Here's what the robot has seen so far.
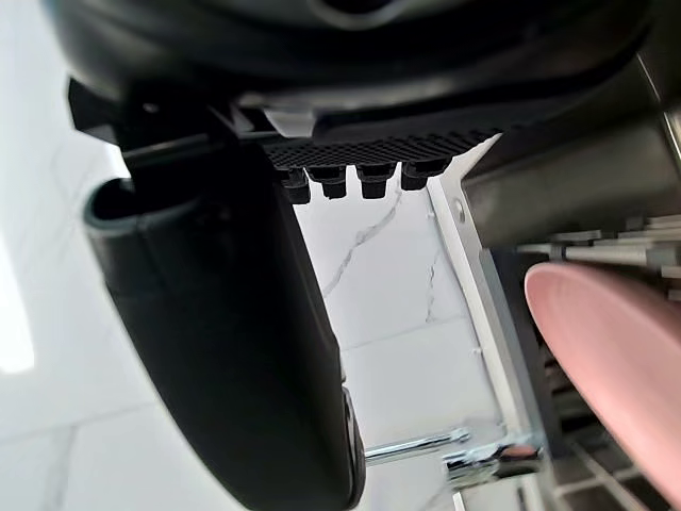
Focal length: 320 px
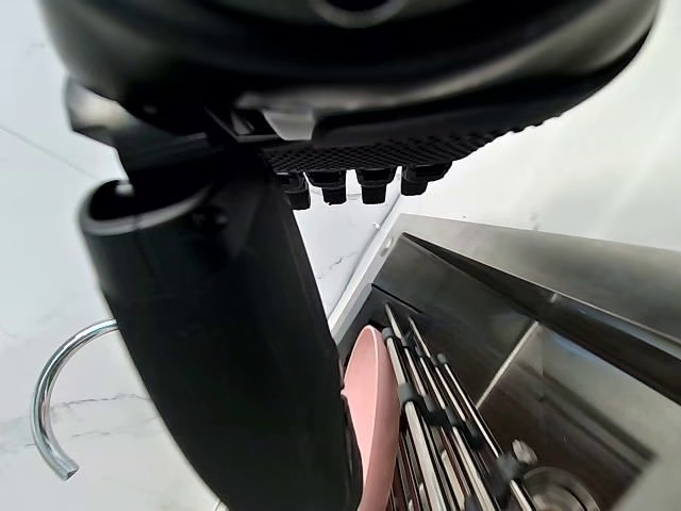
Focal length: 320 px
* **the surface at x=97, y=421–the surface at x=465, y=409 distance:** 617 mm
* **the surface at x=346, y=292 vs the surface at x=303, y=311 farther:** The surface at x=346, y=292
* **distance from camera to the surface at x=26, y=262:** 469 mm
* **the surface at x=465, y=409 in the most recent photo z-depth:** 211 mm
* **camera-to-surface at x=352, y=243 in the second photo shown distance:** 530 mm
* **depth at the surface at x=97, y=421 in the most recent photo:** 539 mm
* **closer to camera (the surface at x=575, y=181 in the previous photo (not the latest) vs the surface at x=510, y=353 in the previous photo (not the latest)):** The surface at x=575, y=181 in the previous photo (not the latest)
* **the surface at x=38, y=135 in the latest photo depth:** 447 mm
